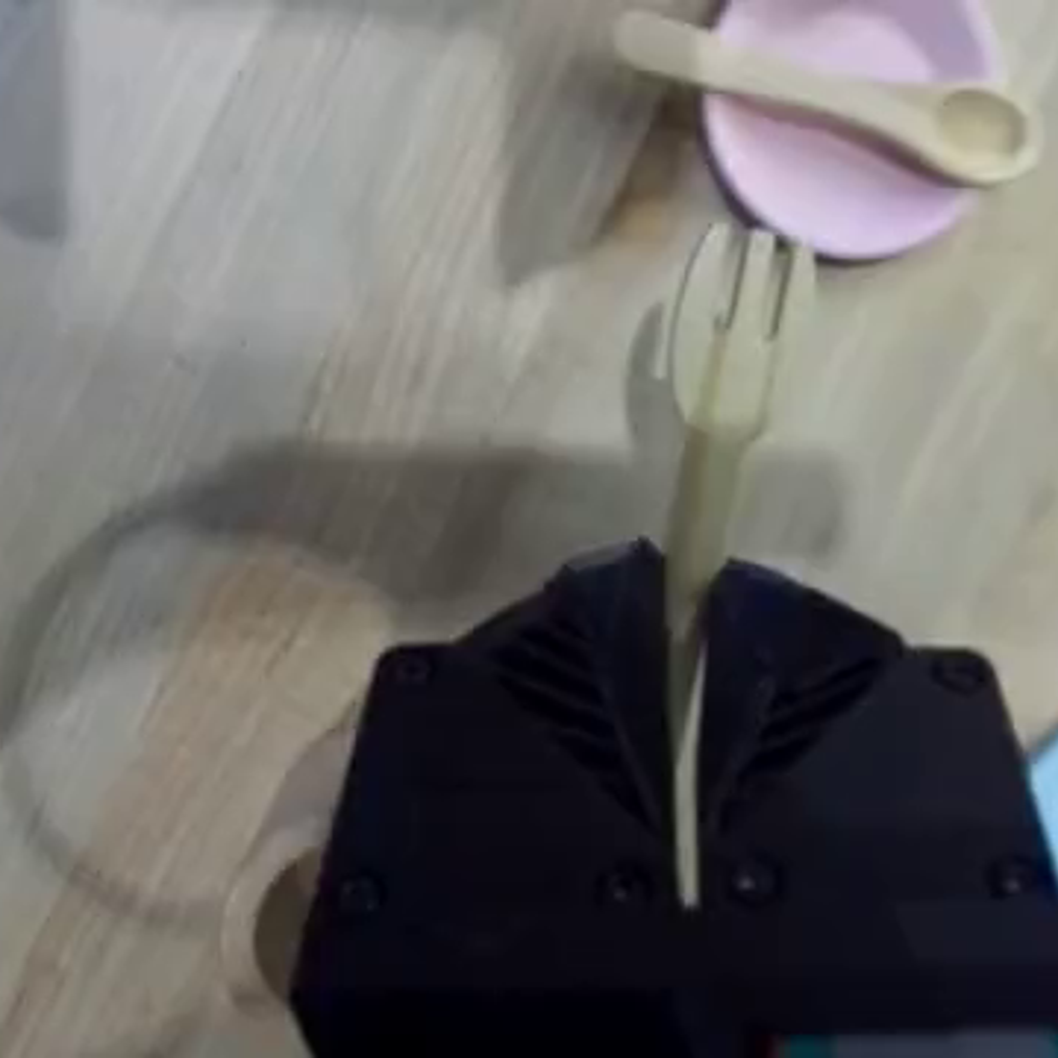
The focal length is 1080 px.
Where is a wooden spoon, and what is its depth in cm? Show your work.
Location: (950, 121)
Edge pixels: (623, 59), (1037, 147)
Apparent size = √((1037 - 623)² + (147 - 59)²) = 423 px
Real size ≈ 10.6 cm
Depth = focal length · real size / apparent size = 1080 · 10.6 / 423 = 27.1 cm
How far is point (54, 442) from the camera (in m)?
0.255
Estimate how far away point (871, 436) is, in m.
0.292
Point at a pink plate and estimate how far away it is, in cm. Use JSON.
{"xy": [815, 180], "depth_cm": 27.1}
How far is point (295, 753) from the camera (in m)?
0.274
